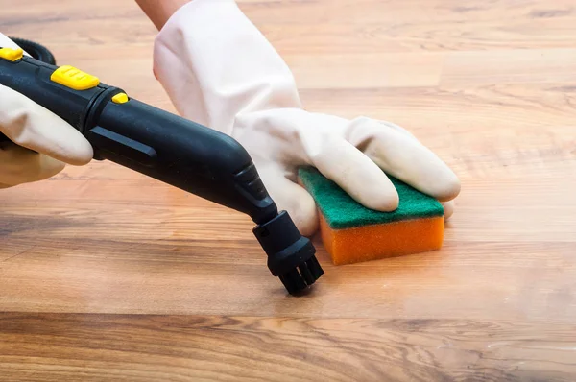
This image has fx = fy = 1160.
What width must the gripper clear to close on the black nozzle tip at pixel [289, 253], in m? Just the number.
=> 0.03
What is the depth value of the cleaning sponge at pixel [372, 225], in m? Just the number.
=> 0.71
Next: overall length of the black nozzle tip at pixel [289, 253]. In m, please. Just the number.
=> 0.05
